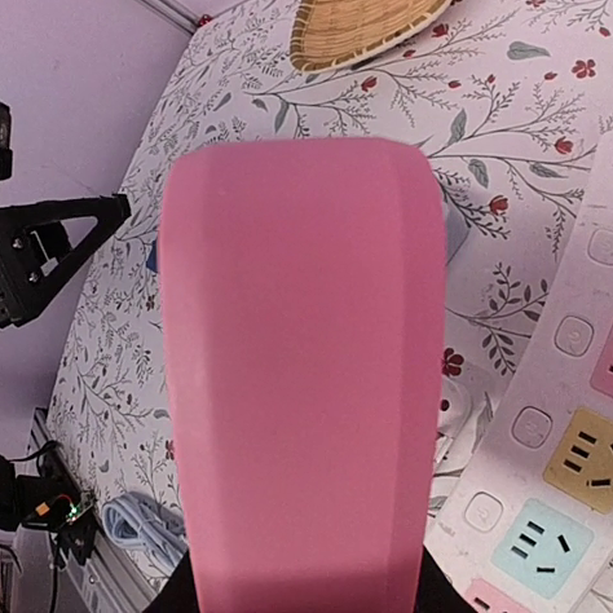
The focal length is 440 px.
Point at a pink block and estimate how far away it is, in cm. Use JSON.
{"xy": [301, 247], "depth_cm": 4.4}
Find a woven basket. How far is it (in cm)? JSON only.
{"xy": [342, 30], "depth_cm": 35.3}
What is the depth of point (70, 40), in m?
0.56
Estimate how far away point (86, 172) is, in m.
0.64
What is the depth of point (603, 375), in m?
0.15
